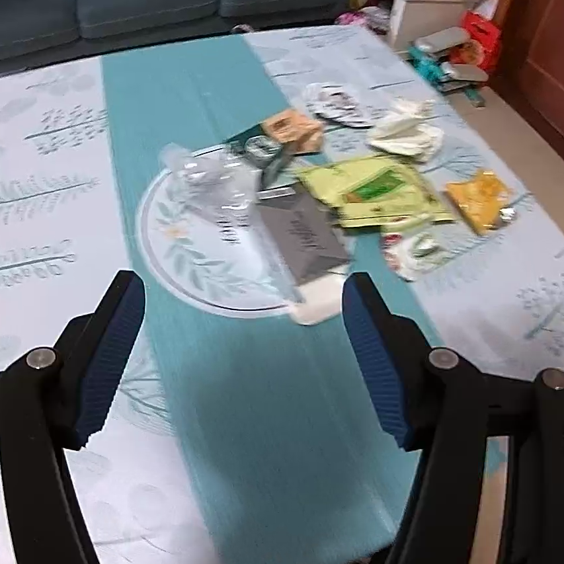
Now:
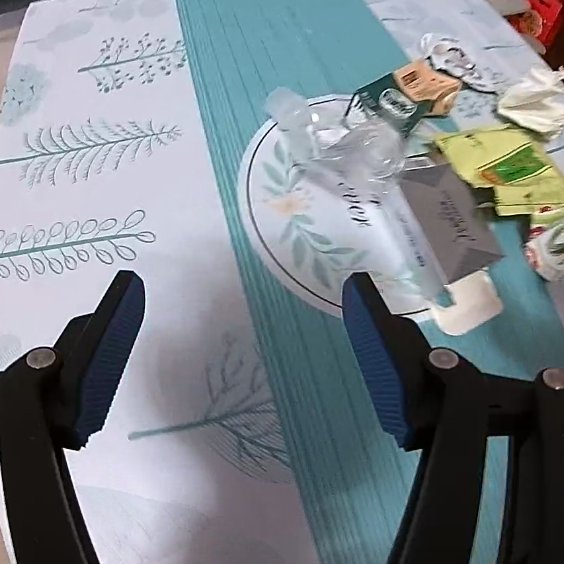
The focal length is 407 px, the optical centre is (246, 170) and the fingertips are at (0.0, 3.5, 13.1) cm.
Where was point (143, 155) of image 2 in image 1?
[70, 200]
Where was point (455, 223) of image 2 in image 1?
[304, 236]
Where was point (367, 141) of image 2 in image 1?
[224, 179]
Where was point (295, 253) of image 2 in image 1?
[177, 266]
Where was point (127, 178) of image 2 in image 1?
[59, 217]
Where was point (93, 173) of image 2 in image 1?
[35, 214]
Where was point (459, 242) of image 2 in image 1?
[307, 251]
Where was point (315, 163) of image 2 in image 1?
[192, 199]
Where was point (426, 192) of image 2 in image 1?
[280, 214]
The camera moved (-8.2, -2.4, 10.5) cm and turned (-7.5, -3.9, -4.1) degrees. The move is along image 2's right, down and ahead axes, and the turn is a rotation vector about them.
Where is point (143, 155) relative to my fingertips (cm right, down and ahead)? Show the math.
Match in image 1: (70, 200)
Lens distortion: too large to triangulate
Estimated depth ≈ 34.1 cm
Right of the camera ≈ -8.8 cm
Down from the camera ≈ -1.4 cm
Offset = (right, down, depth) - fingertips = (-8.8, -1.4, 34.1) - (0.0, 3.5, 13.1) = (-8.8, -4.9, 21.0) cm
Would closing now pinch that exact spot? no
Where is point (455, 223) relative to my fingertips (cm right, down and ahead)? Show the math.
Match in image 1: (304, 236)
Lens distortion: too large to triangulate
Estimated depth ≈ 28.8 cm
Right of the camera ≈ 16.5 cm
Down from the camera ≈ 4.1 cm
Offset = (right, down, depth) - fingertips = (16.5, 4.1, 28.8) - (0.0, 3.5, 13.1) = (16.5, 0.6, 15.7) cm
Would closing now pinch that exact spot? no
